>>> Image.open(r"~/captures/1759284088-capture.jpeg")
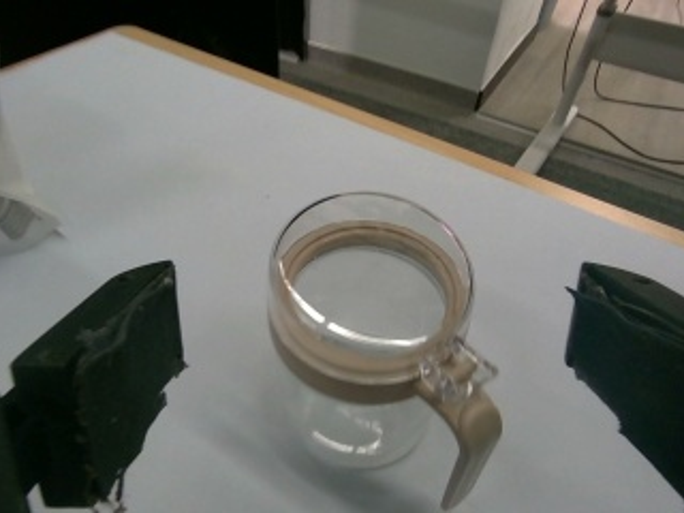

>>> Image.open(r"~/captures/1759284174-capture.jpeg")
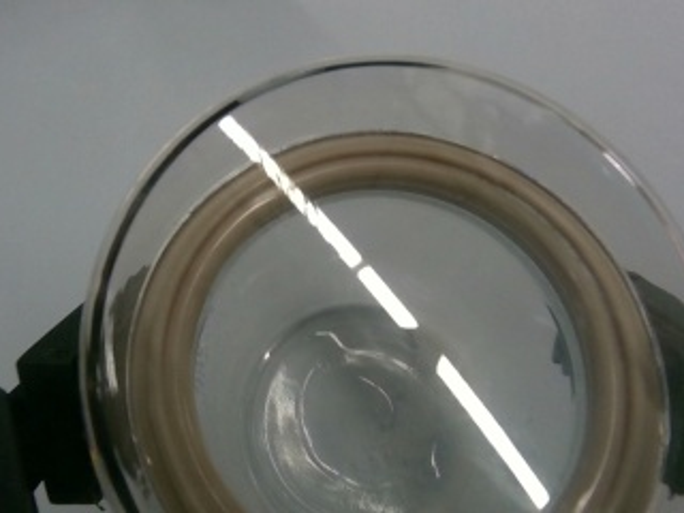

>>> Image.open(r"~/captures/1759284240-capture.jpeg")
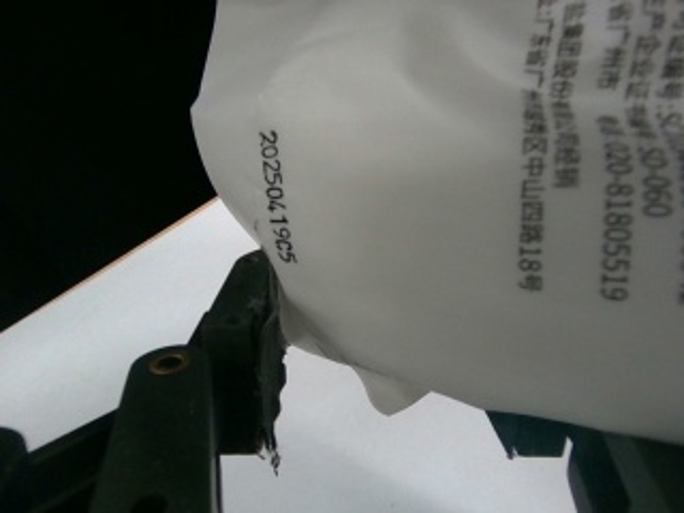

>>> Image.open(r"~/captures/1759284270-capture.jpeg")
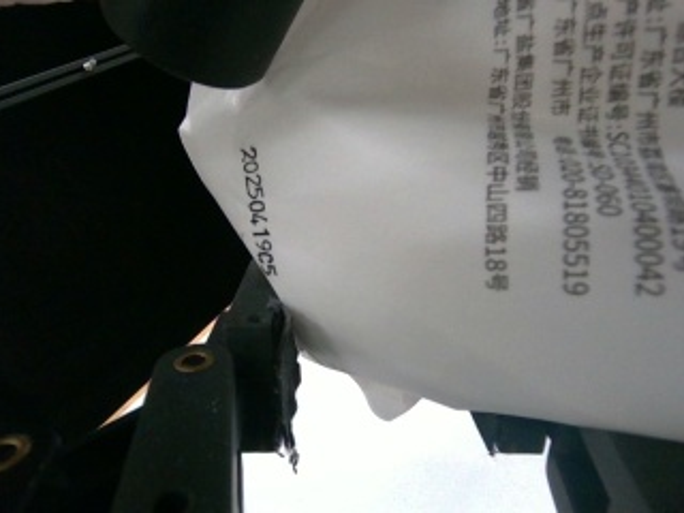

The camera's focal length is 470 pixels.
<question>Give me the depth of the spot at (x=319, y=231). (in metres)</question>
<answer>around 0.077 m</answer>
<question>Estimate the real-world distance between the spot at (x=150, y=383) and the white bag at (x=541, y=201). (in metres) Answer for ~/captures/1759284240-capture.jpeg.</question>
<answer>around 0.059 m</answer>
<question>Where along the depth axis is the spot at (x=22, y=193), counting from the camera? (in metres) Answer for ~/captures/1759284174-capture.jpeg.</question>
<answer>around 0.189 m</answer>
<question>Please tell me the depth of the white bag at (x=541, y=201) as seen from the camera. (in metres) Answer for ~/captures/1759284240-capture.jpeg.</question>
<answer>around 0.056 m</answer>
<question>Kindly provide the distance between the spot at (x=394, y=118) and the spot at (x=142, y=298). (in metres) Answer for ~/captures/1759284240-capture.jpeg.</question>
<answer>around 0.324 m</answer>
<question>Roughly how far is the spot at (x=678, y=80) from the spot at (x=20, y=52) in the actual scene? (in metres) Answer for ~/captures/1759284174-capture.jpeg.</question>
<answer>around 0.320 m</answer>
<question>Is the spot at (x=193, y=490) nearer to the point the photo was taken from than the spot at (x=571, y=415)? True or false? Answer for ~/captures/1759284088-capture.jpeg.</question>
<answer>true</answer>
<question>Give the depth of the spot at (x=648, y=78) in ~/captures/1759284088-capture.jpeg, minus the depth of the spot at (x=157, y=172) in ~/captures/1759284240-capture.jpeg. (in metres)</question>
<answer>0.887 m</answer>
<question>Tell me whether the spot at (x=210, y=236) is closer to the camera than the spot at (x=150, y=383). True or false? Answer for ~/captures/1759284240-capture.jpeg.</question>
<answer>false</answer>
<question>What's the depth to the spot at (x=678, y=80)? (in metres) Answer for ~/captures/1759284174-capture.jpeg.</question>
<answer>around 0.224 m</answer>
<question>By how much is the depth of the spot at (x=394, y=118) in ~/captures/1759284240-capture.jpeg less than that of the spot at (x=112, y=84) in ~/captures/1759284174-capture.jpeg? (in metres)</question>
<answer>0.155 m</answer>
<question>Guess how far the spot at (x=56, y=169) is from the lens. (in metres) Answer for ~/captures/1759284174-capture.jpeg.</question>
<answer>around 0.195 m</answer>
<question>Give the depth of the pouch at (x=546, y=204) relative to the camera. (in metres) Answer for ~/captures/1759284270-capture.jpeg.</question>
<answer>around 0.061 m</answer>
